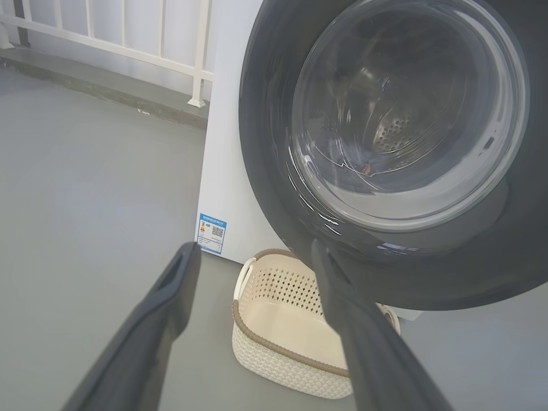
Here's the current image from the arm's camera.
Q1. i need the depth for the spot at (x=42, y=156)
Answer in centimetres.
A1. Approximately 85 cm.

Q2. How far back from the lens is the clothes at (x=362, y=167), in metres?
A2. Approximately 0.54 m.

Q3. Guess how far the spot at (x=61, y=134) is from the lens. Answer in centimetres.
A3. Approximately 98 cm.

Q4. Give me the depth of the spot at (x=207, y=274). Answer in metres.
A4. Approximately 0.67 m.

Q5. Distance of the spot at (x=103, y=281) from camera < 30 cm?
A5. No.

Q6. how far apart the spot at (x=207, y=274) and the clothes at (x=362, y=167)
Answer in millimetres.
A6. Approximately 424 mm.

